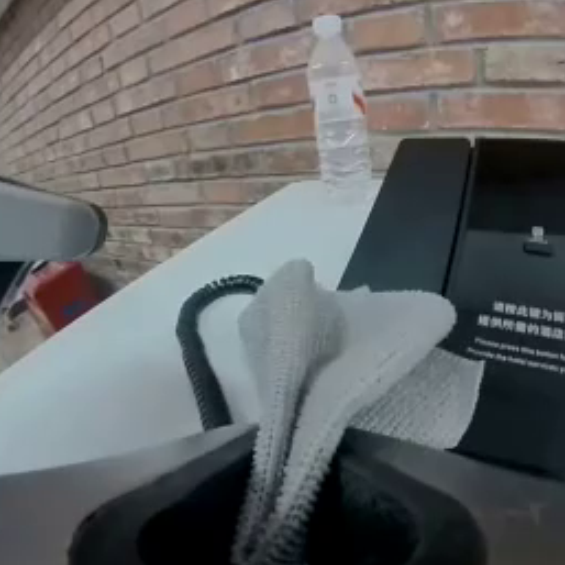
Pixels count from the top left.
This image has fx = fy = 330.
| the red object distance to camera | 101.3 cm |
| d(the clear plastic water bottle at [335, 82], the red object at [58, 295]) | 112.4 cm |
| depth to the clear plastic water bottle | 34.7 cm |
